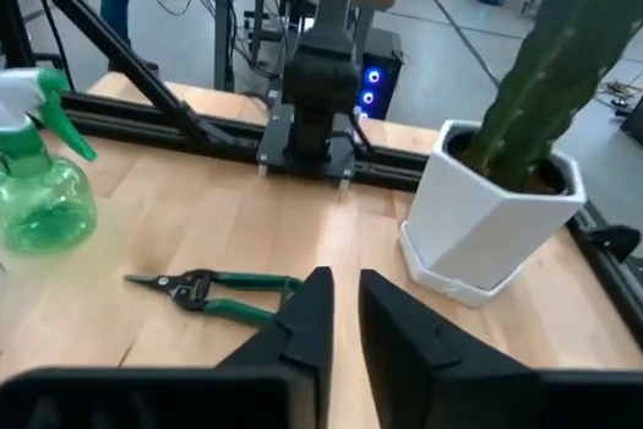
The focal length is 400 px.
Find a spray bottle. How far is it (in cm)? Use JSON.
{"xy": [37, 202], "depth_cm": 34.9}
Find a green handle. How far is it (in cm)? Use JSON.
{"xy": [228, 308], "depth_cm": 34.3}
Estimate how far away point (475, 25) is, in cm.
443.2
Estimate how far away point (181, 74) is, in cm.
239.5
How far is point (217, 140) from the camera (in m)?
0.51
